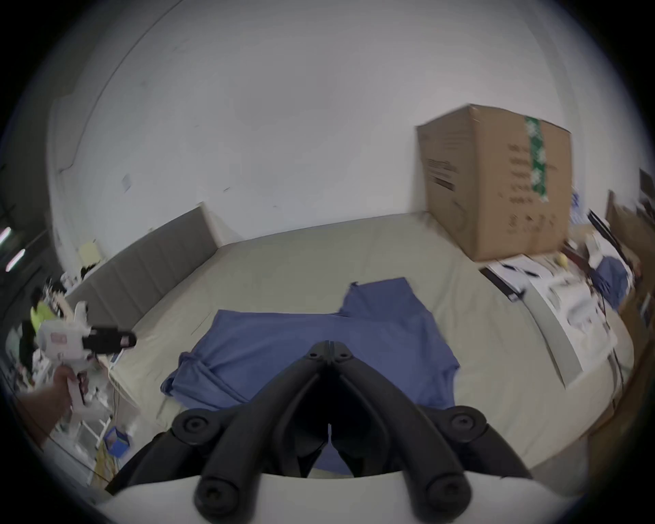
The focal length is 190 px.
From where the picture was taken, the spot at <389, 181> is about 101.8 centimeters away.
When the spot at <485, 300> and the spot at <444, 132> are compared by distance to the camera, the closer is the spot at <485, 300>.
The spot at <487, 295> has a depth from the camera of 39.8 centimeters.
